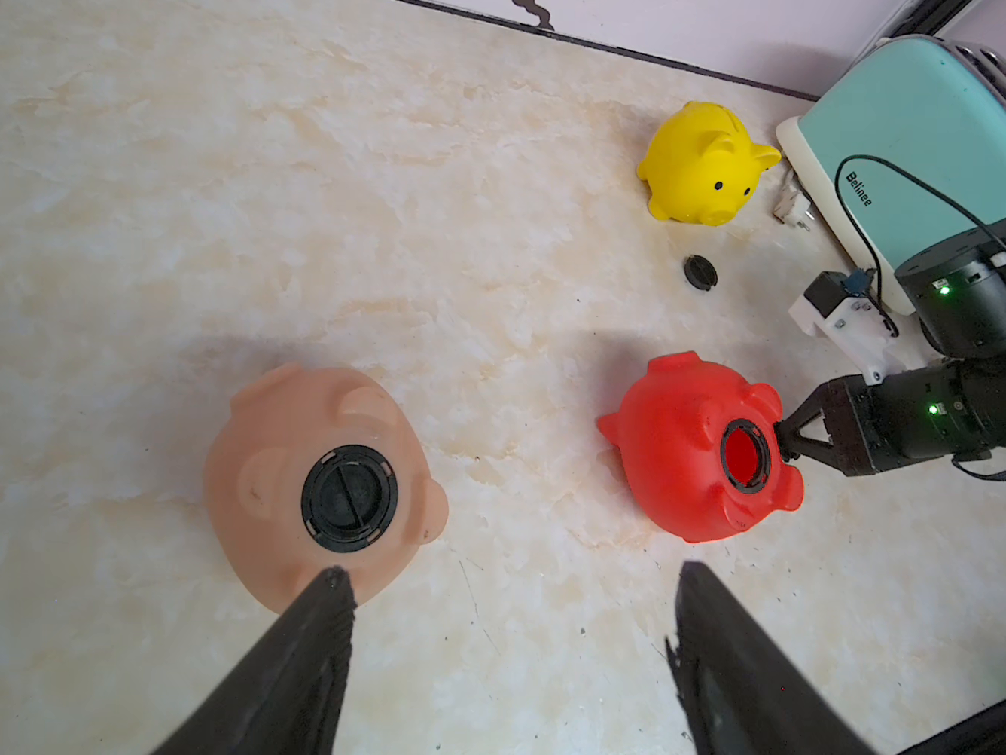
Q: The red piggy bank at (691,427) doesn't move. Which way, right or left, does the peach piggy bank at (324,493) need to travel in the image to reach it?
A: right
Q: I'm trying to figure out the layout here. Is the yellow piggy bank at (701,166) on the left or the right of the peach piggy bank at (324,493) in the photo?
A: right
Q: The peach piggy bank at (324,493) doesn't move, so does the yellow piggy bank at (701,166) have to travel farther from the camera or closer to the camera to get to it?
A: closer
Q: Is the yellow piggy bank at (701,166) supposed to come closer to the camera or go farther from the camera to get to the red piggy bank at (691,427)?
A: closer
